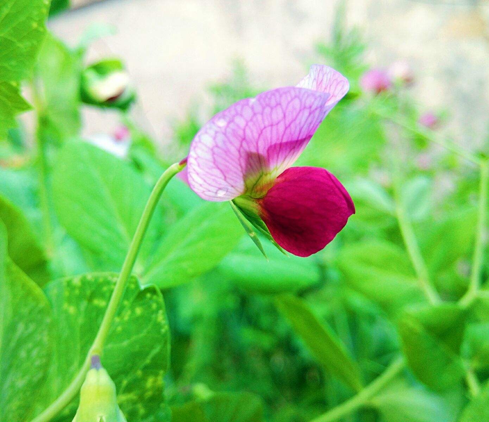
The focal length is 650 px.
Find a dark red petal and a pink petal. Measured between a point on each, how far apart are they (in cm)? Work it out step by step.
Dark red petal: at (305, 209), depth ≈ 9.8 cm
Pink petal: at (253, 141), depth ≈ 9.4 cm
Gap in the image plane ≈ 1.3 cm
Depth gap = 9.8 - 9.4 = 0.4 cm
Distance = √(gap in the image plane² + depth gap²) = √(1.3² + 0.4²) = 1.4 cm
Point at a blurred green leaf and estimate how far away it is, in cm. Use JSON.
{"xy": [101, 203], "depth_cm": 13.8}
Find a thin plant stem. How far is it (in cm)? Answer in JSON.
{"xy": [42, 175], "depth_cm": 15.2}
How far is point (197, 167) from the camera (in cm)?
9.2
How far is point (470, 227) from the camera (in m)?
0.174
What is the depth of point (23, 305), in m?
0.103
